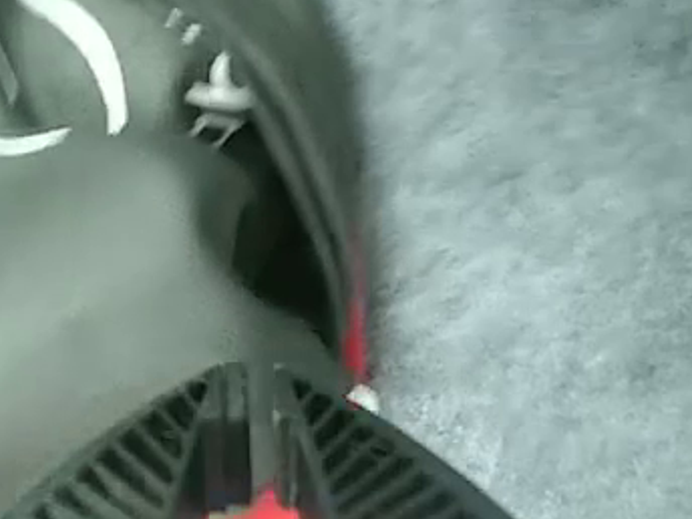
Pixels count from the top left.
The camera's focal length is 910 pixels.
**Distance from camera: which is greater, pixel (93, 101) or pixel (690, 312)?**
pixel (690, 312)

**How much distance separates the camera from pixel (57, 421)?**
roughly 175 millimetres

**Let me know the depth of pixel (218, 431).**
roughly 120 millimetres

